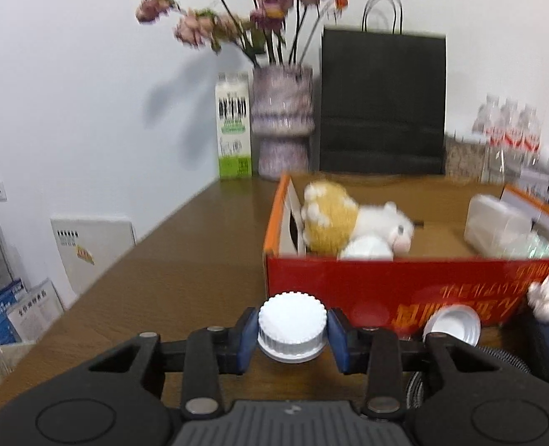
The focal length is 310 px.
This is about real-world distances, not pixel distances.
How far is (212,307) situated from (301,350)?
15.8cm

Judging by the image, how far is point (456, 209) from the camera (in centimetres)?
39.1

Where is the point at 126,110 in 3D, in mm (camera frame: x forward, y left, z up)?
(784, 429, 326)

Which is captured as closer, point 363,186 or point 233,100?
point 363,186

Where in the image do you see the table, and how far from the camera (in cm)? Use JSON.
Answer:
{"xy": [180, 268], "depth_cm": 32.8}

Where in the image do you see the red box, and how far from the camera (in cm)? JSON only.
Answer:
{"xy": [380, 289], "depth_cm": 19.0}

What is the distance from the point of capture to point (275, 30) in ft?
1.615

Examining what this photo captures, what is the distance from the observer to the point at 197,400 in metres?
0.060

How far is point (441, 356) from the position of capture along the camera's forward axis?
0.076 metres

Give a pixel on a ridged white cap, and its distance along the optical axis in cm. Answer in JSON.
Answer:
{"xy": [291, 326], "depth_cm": 12.5}

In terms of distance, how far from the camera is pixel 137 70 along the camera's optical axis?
0.734 metres

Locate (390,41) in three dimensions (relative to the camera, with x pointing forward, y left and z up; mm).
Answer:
(515, -225, 368)

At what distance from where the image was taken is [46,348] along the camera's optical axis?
20.1 centimetres

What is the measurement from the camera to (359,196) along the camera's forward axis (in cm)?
40.4

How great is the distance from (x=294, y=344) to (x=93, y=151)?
0.977m

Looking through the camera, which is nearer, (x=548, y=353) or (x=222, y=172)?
(x=548, y=353)

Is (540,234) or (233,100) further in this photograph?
(233,100)

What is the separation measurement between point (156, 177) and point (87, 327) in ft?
2.209

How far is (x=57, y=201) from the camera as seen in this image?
37.62 inches

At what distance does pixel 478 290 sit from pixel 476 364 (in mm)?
143
